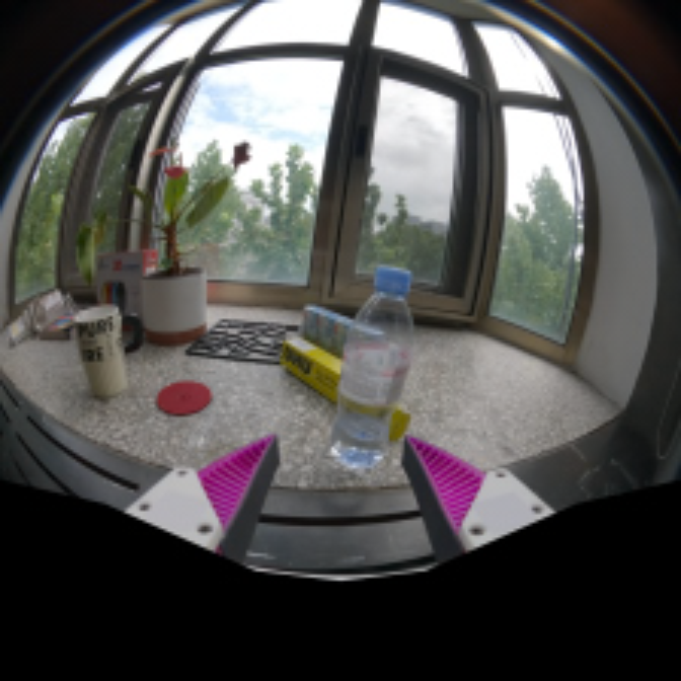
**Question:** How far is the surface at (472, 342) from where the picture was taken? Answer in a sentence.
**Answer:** The surface at (472, 342) appears at a camera distance of 82 cm.

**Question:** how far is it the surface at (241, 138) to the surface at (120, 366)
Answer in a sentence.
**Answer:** A string stretched from the surface at (241, 138) to the surface at (120, 366) would measure 84 cm.

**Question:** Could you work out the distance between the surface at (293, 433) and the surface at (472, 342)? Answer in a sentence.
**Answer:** From the surface at (293, 433) to the surface at (472, 342) it is 72 cm.

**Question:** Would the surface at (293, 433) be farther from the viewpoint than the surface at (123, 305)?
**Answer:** No.

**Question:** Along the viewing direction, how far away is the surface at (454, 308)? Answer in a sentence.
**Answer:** Seen from the camera, the surface at (454, 308) lies at a depth of 91 cm.

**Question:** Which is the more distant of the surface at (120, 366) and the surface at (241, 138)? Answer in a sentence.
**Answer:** Of the surface at (120, 366) and the surface at (241, 138), the one farther from the camera is the surface at (241, 138).

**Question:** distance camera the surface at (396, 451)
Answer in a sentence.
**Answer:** From the lens, the surface at (396, 451) is about 31 cm away.

